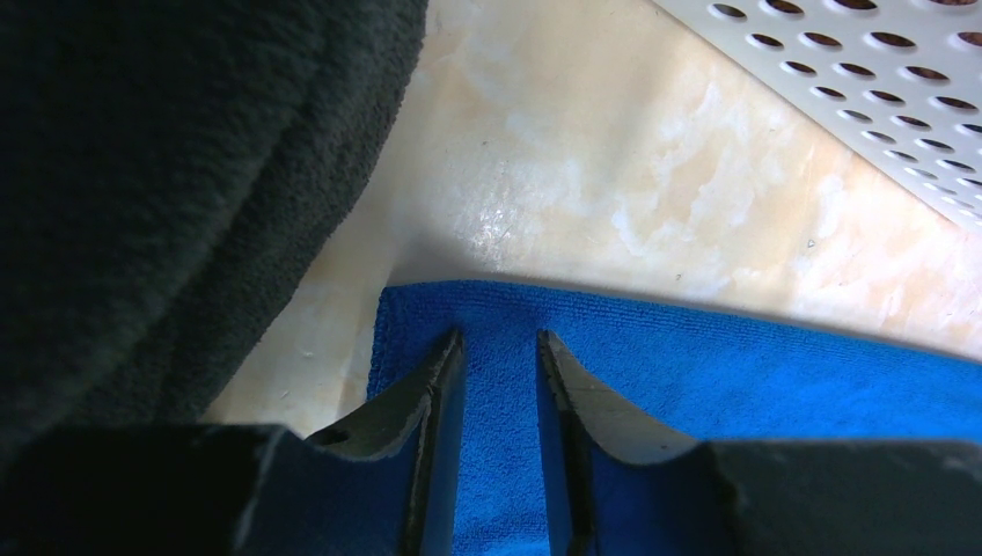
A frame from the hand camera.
Do you know how far the fingertips are from the white basket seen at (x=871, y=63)?
11.3 centimetres from the fingertips.
Is the pointing axis of your fingers within 5 centimetres of the blue towel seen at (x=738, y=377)? (Y/N)
N
How far ahead of the fingertips, in the direction they point, is the blue towel?
It's 1.7 centimetres.
